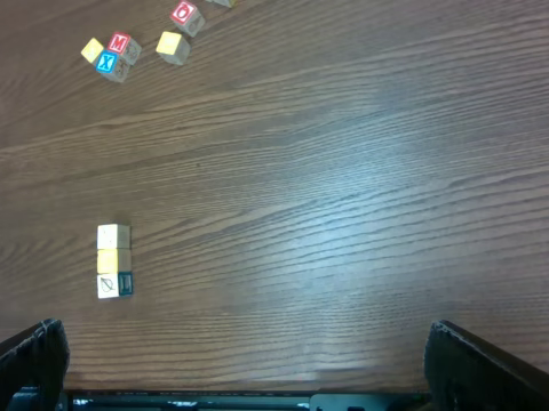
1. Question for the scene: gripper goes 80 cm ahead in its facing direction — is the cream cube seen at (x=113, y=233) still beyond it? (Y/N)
N
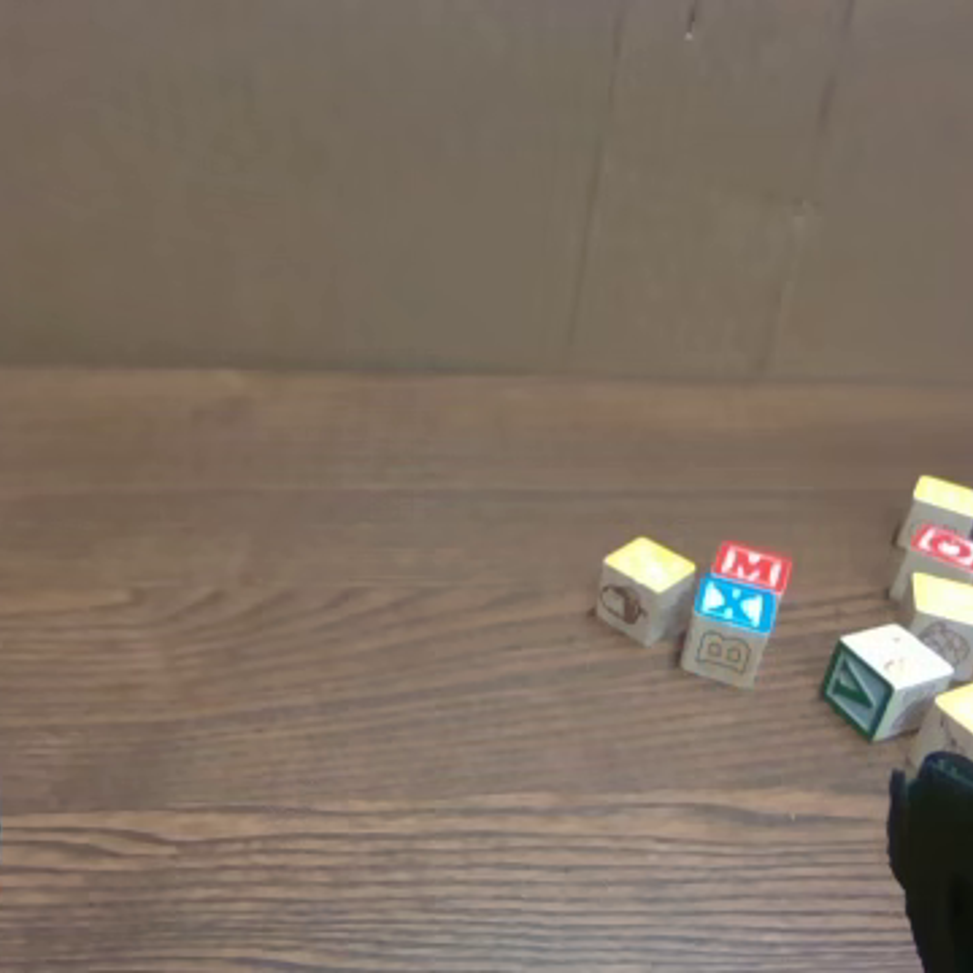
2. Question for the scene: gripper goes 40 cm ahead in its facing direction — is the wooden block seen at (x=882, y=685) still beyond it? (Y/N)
N
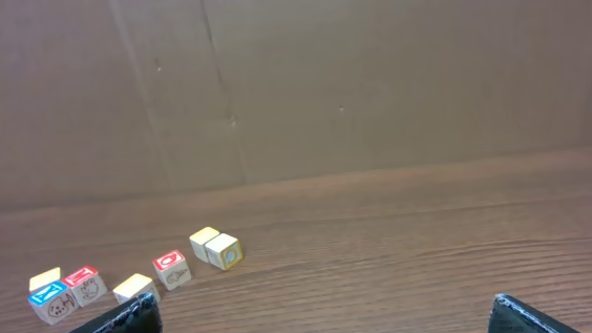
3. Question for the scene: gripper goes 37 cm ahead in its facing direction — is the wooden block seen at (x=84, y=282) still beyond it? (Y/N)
N
